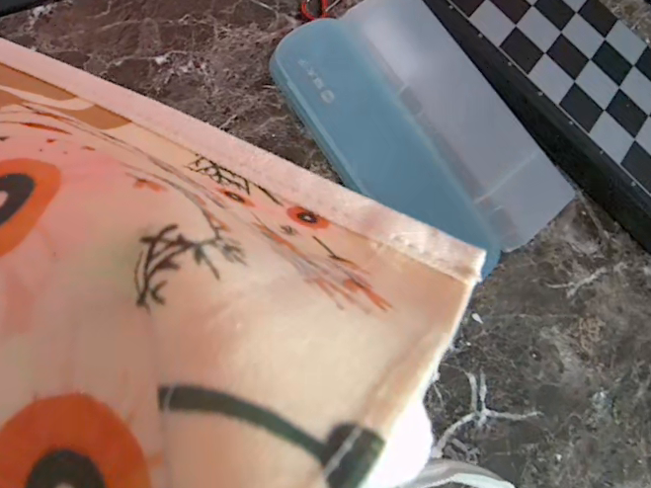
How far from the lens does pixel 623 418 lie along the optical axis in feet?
1.793

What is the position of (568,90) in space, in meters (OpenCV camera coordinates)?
(0.191, -0.121, 0.582)

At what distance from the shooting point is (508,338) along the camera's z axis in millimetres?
526

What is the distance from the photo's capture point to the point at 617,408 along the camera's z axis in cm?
54.8

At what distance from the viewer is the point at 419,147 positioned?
515 millimetres

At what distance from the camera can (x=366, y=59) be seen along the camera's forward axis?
1.705 ft

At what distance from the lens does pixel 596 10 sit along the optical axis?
627 mm

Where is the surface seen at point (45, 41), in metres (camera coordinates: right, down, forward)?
(-0.199, -0.134, 0.431)

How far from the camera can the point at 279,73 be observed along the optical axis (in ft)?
1.615

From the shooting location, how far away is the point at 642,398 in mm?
559

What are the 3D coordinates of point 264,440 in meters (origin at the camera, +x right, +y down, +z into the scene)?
(-0.009, 0.024, 0.091)

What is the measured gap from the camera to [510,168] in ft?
1.770
